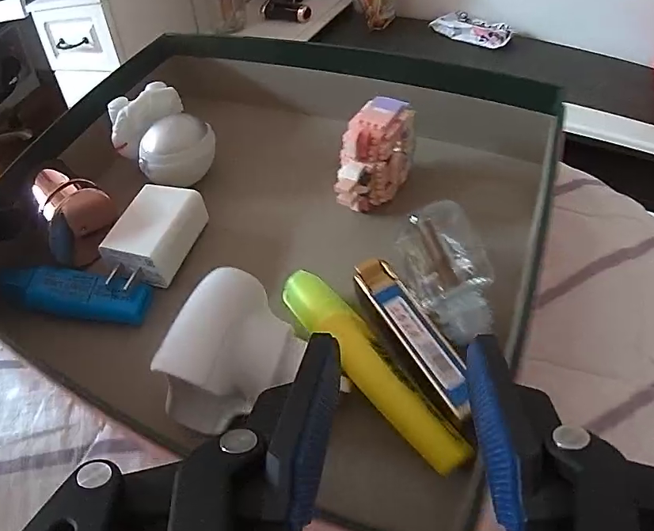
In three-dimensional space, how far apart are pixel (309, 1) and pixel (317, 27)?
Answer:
14.9 centimetres
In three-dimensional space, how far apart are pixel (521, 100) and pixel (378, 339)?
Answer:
15.6 centimetres
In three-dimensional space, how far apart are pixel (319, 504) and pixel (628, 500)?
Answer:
13.3 centimetres
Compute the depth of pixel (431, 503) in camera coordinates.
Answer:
16.3 centimetres
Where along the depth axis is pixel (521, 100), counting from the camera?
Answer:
24.6 centimetres
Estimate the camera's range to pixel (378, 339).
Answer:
20.3 centimetres
